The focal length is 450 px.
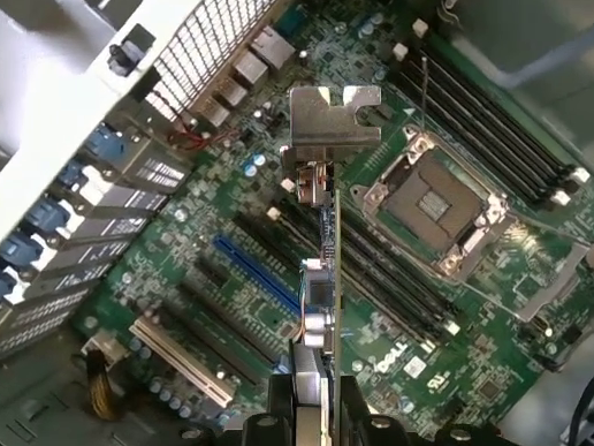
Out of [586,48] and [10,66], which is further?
[10,66]

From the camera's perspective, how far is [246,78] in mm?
288

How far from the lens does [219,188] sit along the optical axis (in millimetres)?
316

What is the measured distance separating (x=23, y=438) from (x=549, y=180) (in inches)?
13.88

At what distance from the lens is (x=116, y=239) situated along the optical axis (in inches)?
10.94

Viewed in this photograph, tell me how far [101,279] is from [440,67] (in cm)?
27.8

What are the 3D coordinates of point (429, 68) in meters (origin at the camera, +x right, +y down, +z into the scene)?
(0.091, -0.105, 0.318)

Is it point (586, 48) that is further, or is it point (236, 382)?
point (236, 382)

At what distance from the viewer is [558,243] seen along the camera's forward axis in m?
0.32

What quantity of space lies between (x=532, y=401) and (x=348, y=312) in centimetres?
15.3

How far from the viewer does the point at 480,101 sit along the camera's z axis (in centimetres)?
31.9

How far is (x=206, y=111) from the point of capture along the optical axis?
11.76 inches

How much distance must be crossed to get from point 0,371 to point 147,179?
0.13 m

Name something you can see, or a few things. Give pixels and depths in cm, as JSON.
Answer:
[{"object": "gpu", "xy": [313, 330], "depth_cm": 14.7}, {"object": "open CPU socket", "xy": [435, 204], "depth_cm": 31.9}]

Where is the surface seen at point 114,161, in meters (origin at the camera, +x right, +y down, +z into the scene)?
(-0.083, -0.028, 0.205)

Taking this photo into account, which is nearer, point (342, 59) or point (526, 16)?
point (526, 16)

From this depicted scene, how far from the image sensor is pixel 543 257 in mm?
324

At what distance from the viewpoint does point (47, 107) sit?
32.8 cm
